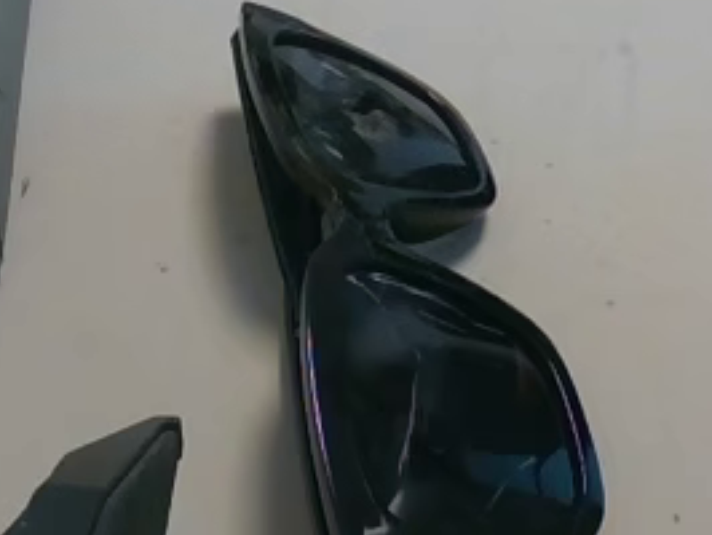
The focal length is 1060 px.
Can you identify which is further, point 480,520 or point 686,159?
point 686,159

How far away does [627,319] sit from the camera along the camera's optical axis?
231 mm

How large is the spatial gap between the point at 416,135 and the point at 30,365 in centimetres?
10.0

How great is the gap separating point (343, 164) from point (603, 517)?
0.312ft

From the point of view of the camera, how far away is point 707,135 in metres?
0.276

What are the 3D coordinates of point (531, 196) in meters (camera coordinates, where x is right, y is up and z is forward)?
(0.042, 0.017, 0.258)

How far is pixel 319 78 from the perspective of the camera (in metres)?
0.258

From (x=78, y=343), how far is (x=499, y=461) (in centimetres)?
9.3

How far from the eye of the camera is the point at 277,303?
0.232 meters

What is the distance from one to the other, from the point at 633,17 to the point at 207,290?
156 millimetres

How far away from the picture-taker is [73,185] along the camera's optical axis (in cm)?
25.7

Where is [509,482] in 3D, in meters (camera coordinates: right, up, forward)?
(0.027, -0.038, 0.184)

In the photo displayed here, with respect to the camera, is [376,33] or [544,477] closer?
[544,477]

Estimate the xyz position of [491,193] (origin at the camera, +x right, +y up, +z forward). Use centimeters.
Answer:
(3.1, 1.6, 24.6)

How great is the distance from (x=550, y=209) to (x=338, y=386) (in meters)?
0.089

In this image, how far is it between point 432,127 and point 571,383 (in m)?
0.077

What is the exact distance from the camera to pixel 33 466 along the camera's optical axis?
7.89 inches

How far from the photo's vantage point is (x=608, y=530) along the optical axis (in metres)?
0.193

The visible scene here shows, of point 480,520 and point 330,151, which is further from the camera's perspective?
point 330,151

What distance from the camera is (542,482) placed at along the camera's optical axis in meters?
0.187

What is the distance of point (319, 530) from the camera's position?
0.179m
